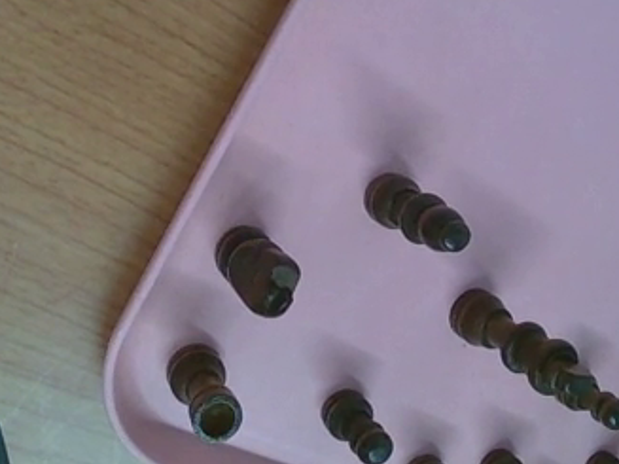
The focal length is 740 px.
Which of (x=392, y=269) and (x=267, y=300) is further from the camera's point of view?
(x=392, y=269)

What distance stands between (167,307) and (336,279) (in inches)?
2.04

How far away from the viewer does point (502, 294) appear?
9.95 inches

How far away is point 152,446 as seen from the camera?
214 mm

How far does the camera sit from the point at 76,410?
0.701 feet

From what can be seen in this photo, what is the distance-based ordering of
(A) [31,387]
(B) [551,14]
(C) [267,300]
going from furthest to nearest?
(B) [551,14], (A) [31,387], (C) [267,300]

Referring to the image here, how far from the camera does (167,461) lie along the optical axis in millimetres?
215

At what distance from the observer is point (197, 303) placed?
0.216 meters

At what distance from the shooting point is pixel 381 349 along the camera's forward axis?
0.792 feet

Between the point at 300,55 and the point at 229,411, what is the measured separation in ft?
0.325

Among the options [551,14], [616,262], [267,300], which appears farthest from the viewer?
[616,262]

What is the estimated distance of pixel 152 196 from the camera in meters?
0.206

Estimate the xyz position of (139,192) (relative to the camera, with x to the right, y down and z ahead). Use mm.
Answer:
(-47, -11, 205)

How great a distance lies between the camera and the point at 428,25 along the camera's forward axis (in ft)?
0.718

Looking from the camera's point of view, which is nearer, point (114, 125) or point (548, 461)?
point (114, 125)

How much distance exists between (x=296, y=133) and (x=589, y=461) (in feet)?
0.580

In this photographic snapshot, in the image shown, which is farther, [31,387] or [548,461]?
[548,461]

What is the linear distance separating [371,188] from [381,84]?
3.1 cm

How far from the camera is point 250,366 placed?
227mm

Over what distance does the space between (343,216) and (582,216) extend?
0.090 metres

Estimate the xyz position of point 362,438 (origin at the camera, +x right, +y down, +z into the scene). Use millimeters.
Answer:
(16, 61, 222)

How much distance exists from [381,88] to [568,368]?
97 millimetres

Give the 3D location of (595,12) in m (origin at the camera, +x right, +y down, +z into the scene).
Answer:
(0.094, -0.072, 0.238)
